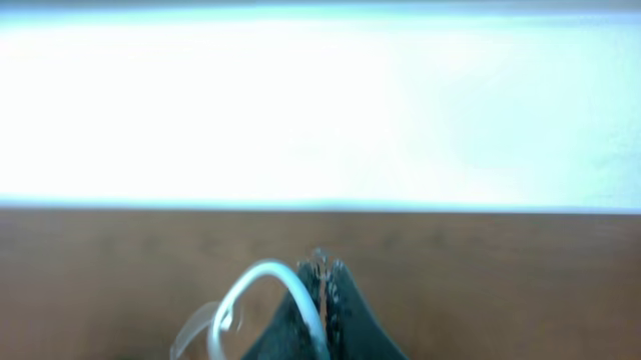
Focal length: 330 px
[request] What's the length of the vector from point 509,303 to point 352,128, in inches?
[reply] 14.4 inches
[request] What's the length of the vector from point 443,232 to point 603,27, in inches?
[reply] 15.1 inches
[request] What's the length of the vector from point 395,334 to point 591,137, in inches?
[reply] 18.2 inches
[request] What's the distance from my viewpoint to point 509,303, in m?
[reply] 0.491 meters
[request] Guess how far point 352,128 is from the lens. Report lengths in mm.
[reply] 550 millimeters
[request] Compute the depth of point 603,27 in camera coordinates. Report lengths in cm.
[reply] 44.4 centimeters
